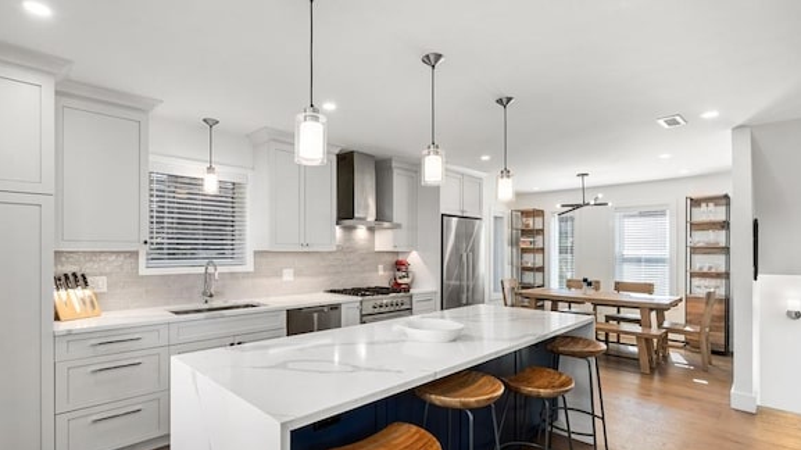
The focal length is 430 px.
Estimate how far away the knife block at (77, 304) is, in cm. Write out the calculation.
Endpoints: (53, 304), (99, 304)
Actual size ≈ 30.3 cm
Size in pixels = 99 - 53 = 46 px
Distance = focal length · actual size / size in pixels = 430 · 30.3 / 46 = 283.2 cm
